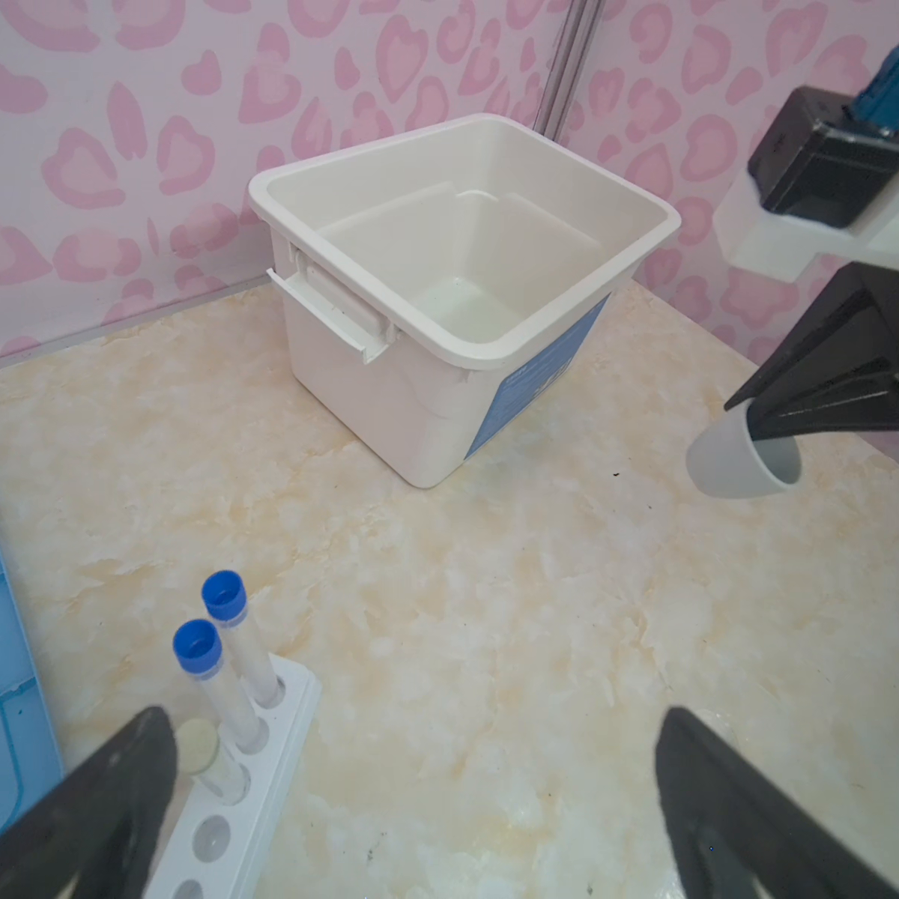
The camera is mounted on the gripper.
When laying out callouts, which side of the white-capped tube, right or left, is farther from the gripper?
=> left
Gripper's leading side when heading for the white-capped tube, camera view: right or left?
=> left
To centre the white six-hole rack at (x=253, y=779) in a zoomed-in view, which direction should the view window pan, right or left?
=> left
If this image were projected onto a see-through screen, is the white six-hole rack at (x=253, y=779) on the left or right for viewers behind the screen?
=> right
